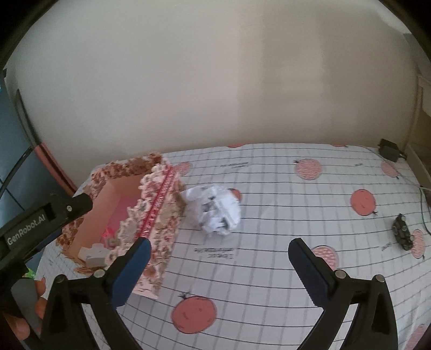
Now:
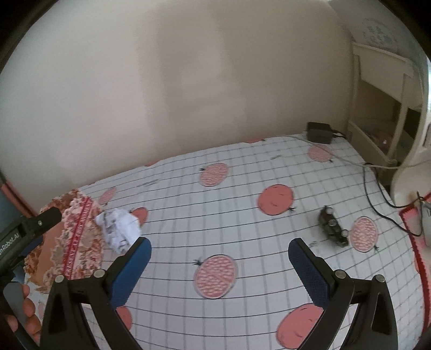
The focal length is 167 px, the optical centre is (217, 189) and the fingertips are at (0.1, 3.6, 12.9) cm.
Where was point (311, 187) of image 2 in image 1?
[386, 197]
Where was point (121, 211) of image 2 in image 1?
[220, 188]
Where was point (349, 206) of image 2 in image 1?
[410, 219]
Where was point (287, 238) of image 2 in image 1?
[373, 237]
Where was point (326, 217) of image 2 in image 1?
[400, 223]
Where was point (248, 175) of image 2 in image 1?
[339, 176]
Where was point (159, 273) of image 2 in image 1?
[261, 262]
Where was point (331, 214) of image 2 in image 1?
[404, 221]
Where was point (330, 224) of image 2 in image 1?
[403, 229]
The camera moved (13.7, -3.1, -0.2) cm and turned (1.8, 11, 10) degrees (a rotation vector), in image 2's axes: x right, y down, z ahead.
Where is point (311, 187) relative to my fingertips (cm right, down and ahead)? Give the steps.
Same point in image 1: (386, 197)
Lens distortion: too large to triangulate
Estimated depth ≈ 28.6 cm
Right of the camera ≈ 18.0 cm
Down from the camera ≈ -0.3 cm
From the fingertips = (right, down, depth) − fingertips = (18.0, -0.3, 28.6) − (0.1, 3.6, 12.9) = (17.9, -3.9, 15.7) cm
Between the fingers? no
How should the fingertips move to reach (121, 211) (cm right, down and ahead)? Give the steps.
Same point in image 1: (220, 188)
Lens distortion: too large to triangulate
Estimated depth ≈ 27.6 cm
Right of the camera ≈ -18.2 cm
Down from the camera ≈ 4.3 cm
From the fingertips = (right, down, depth) − fingertips = (-18.2, 4.3, 27.6) − (0.1, 3.6, 12.9) = (-18.3, 0.7, 14.7) cm
Between the fingers? no
